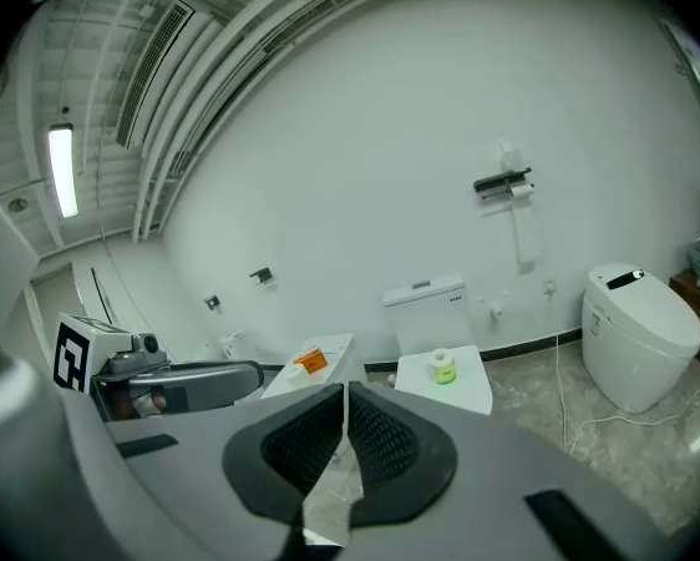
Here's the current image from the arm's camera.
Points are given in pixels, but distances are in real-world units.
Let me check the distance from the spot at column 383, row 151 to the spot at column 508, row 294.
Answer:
About 1.106 m, straight-line.
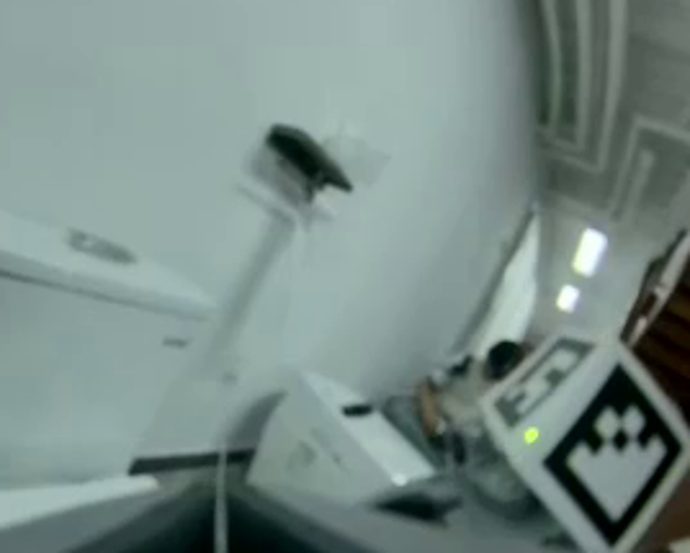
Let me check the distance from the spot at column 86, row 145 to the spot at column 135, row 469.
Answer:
About 0.977 m, straight-line.
